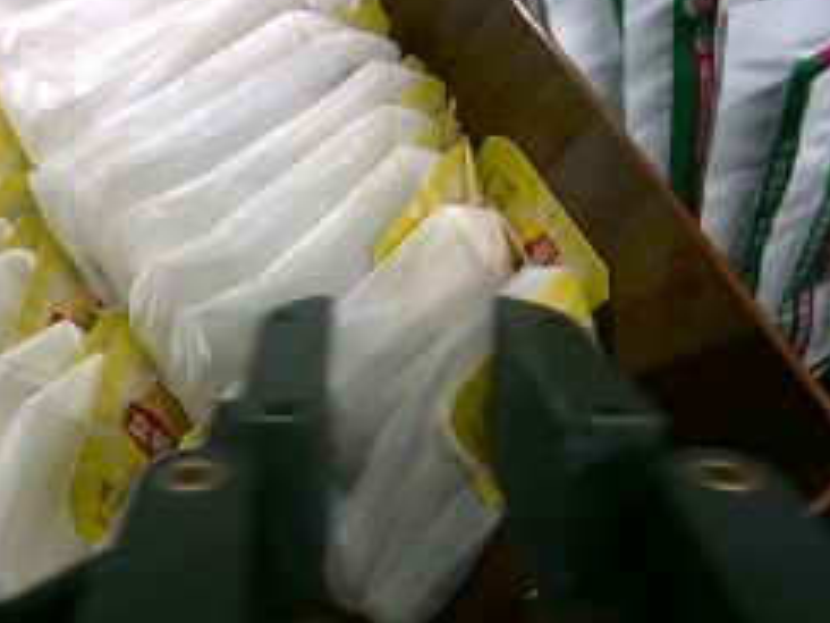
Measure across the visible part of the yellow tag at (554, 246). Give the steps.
Actual size ≈ 3.0 cm
Edges: (484, 151), (597, 305)
Apparent size = √((597 - 484)² + (305 - 151)²) = 191 px
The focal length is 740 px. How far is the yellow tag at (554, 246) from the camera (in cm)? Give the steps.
Distance from the camera = focal length × actual size / apparent size = 740 × 3.0 / 191 = 11.6 cm
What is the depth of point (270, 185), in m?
0.103
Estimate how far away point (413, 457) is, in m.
0.107
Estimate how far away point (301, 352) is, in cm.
8.5
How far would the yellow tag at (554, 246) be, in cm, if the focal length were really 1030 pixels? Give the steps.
Distance from the camera = focal length × actual size / apparent size = 1030 × 3.0 / 191 = 16.2 cm
